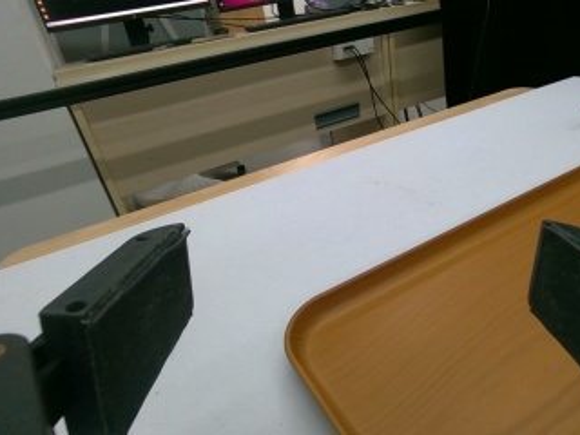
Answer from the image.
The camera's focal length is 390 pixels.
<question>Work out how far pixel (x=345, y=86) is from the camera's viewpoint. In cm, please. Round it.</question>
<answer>It's 153 centimetres away.</answer>
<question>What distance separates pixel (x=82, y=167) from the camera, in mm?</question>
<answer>About 1252 millimetres.</answer>
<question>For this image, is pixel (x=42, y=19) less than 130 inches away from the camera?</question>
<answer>yes</answer>
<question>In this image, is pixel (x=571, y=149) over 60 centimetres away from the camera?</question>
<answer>no</answer>
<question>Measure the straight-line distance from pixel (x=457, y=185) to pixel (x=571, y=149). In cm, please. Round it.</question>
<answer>The distance is about 13 centimetres.</answer>
